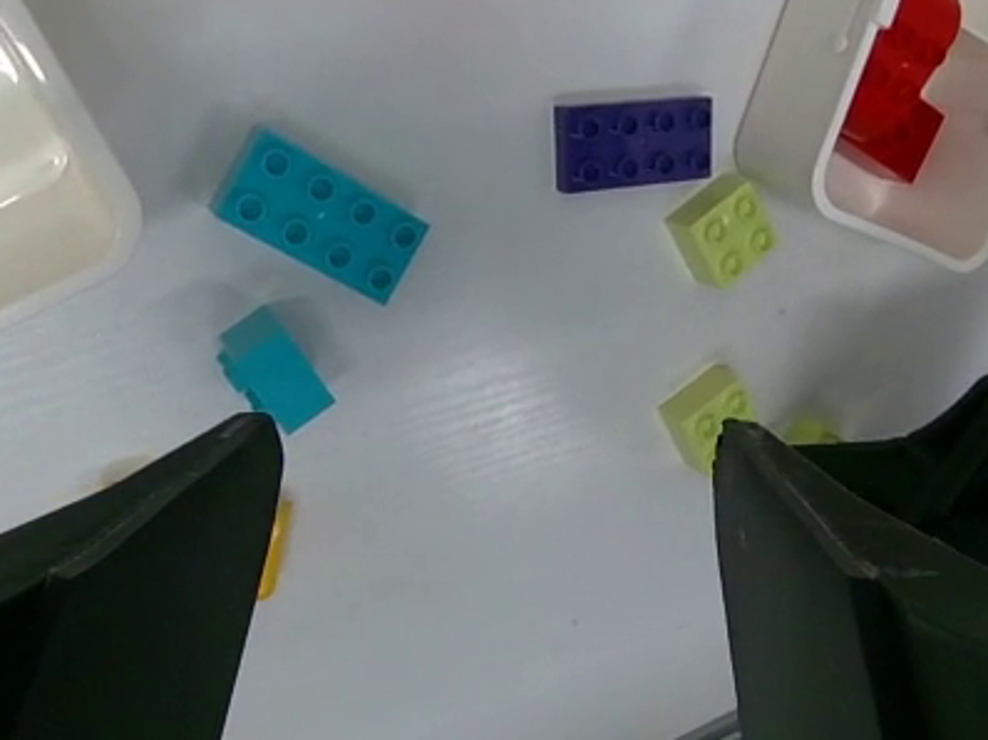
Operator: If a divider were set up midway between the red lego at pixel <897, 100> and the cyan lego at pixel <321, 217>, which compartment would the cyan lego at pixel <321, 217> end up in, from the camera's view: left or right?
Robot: left
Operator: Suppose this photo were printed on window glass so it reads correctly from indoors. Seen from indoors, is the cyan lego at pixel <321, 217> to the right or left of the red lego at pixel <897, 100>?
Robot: left
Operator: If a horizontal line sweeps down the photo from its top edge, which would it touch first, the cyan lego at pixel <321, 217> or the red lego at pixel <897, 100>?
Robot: the red lego
